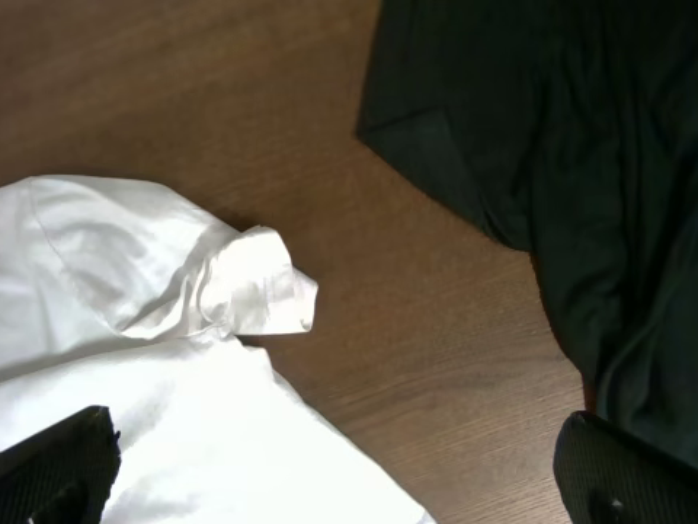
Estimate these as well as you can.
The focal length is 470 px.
The distance between the lens and the point at column 466, row 342 is 32.0 centimetres.
Along the camera's viewing axis, the point at column 618, row 249 is 31.4 centimetres out.
In camera coordinates, the point at column 396, row 203 has a depth of 33.3 centimetres.
Between the point at column 484, row 168 and the point at column 618, row 249, the distance is 10.2 centimetres.
Relative to the camera, the point at column 252, row 440 sits at a depth of 31.2 centimetres.
In the real scene, the point at column 466, row 342 and the point at column 518, row 403 are separated by 5.2 centimetres, point to point.
The camera is separated from the point at column 45, row 304 by 32.6 centimetres.
